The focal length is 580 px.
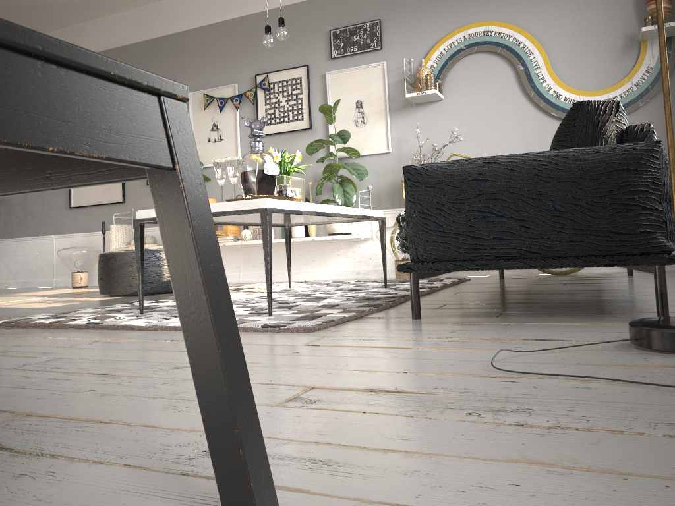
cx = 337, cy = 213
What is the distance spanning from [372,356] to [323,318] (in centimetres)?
75

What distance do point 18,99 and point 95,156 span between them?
0.23 ft

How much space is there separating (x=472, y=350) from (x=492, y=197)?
2.17ft

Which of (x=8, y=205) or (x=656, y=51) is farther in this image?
(x=8, y=205)

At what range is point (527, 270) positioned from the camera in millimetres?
4570

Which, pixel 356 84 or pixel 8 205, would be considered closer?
pixel 356 84

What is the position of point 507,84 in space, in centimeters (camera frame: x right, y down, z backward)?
(137, -104, -470)

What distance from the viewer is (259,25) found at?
569 centimetres

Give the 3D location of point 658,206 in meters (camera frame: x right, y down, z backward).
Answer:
(1.03, -0.02, -1.87)

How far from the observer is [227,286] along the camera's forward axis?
22.7 inches

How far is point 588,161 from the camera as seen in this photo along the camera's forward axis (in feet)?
6.32

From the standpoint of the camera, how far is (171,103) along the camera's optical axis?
0.56 meters

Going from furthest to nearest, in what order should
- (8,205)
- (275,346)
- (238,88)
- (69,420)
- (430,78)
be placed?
(8,205) → (238,88) → (430,78) → (275,346) → (69,420)

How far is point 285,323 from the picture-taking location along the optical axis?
7.04ft

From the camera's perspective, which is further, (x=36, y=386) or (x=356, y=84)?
(x=356, y=84)

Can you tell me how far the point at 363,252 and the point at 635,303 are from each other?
2973 millimetres

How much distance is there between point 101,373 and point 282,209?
1.21m

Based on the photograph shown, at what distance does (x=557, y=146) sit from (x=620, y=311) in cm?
67

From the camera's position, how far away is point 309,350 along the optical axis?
1662mm

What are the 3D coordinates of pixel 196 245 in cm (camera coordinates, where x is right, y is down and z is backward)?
(-13, 3, -55)

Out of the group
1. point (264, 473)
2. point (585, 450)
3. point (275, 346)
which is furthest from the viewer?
point (275, 346)

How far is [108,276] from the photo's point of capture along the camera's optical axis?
4341 millimetres

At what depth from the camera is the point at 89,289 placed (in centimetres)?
568
